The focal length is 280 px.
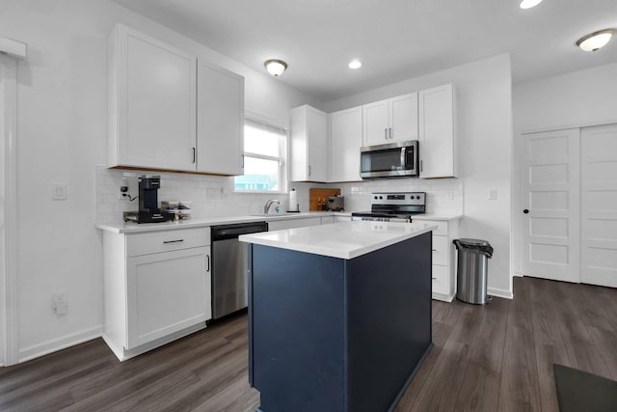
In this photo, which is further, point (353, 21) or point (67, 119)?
point (353, 21)

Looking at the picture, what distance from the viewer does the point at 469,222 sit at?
135 inches

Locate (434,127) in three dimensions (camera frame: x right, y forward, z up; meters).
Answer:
(1.50, 3.37, 0.93)

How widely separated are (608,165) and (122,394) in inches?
211

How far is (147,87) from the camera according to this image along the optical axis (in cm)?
226

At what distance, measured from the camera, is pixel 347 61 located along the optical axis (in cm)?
337

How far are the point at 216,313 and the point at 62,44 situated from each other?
7.85 ft

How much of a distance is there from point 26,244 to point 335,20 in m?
3.02

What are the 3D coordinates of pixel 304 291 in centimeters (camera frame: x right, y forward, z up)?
(-2, 121, -37)

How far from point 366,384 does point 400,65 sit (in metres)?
3.46

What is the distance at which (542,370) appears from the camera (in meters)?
1.80

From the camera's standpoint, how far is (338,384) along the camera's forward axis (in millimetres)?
1104

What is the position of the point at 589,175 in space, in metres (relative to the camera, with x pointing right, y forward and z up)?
(3.58, 3.59, 0.39)

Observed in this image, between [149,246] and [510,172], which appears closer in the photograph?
[149,246]

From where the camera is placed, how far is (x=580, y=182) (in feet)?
11.9

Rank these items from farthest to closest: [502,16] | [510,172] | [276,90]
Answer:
1. [276,90]
2. [510,172]
3. [502,16]

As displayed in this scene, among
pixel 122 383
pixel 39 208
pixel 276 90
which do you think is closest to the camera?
pixel 122 383

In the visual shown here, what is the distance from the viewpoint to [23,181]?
1.94 meters

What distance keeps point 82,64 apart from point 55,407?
2318 millimetres

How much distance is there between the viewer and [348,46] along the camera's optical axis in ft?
9.98

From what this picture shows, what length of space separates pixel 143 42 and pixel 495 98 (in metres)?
3.62

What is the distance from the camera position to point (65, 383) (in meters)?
1.69

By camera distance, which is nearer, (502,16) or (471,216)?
(502,16)
